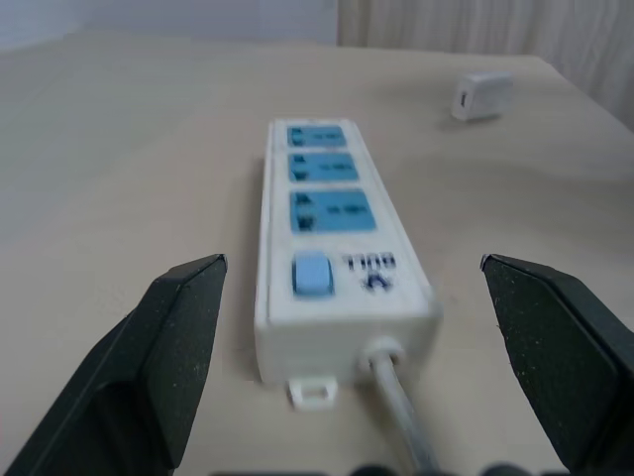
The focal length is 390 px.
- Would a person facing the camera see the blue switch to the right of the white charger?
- Yes.
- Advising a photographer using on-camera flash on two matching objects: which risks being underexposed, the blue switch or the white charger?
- The white charger.
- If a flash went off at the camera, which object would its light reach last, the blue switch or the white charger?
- The white charger.
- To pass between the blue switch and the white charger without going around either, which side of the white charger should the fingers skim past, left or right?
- Left.
